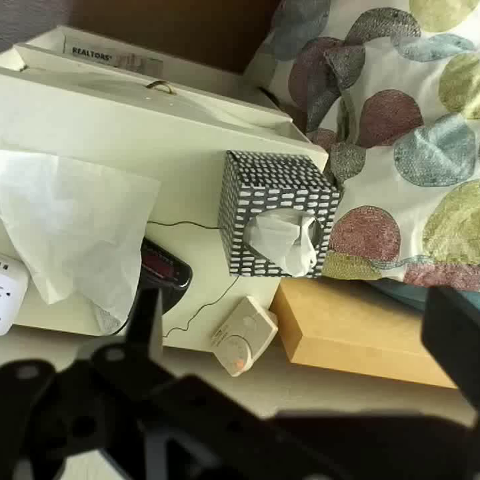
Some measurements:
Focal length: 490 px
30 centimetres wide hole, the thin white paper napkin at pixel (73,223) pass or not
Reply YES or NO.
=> YES
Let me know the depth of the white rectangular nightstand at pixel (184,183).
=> The white rectangular nightstand at pixel (184,183) sits about 64.9 centimetres away.
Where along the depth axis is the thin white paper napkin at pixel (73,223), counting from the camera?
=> Approximately 65.1 centimetres.
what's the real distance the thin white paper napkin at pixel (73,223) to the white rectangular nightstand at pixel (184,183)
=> About 15.7 centimetres apart.
